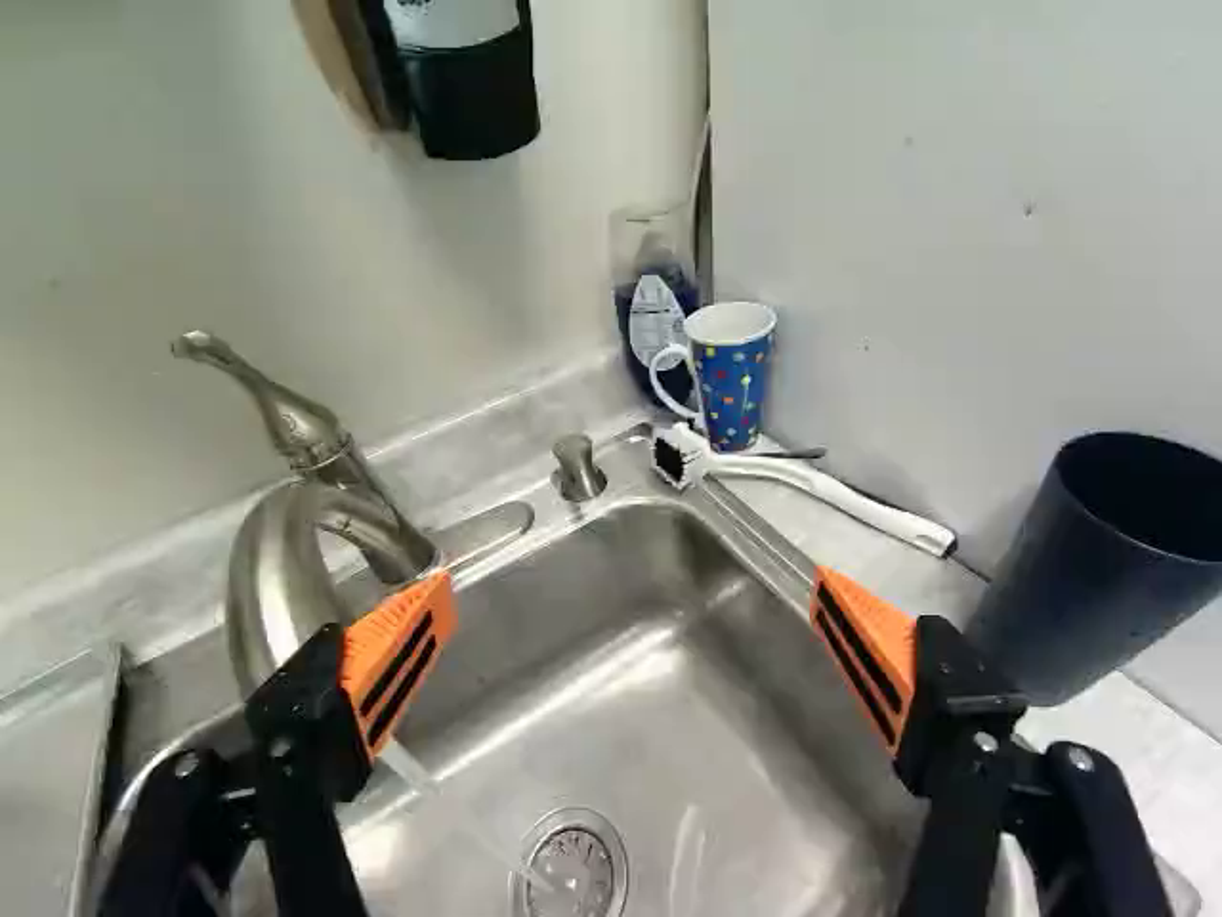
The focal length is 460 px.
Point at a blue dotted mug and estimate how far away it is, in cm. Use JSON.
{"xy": [736, 383], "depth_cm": 45.0}
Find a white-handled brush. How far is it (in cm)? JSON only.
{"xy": [839, 503], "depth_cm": 43.0}
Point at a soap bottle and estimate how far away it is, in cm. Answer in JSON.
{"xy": [653, 316], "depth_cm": 47.8}
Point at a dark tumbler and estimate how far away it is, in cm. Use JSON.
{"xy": [1098, 574], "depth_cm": 21.1}
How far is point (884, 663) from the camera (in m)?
0.13
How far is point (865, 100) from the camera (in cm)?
29.5
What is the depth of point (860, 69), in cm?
28.9
